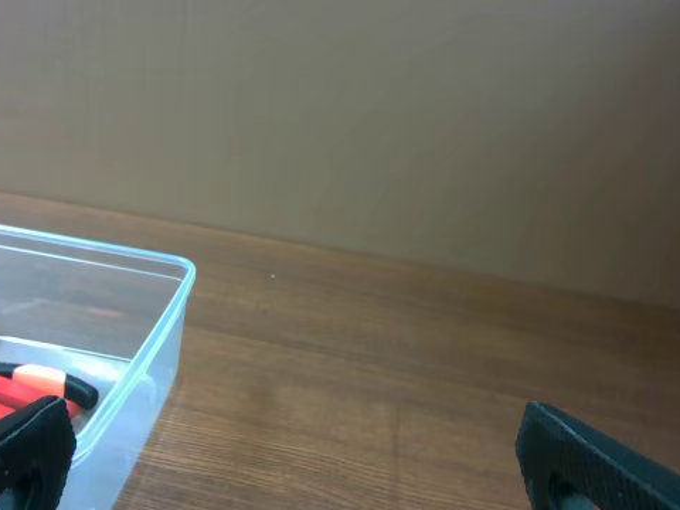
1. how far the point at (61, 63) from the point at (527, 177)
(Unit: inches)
24.0 in
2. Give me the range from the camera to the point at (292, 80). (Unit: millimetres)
556 mm
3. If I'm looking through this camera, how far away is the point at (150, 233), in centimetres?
58.1 cm
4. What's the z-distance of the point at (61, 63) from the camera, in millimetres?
548 mm
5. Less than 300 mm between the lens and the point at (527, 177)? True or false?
false
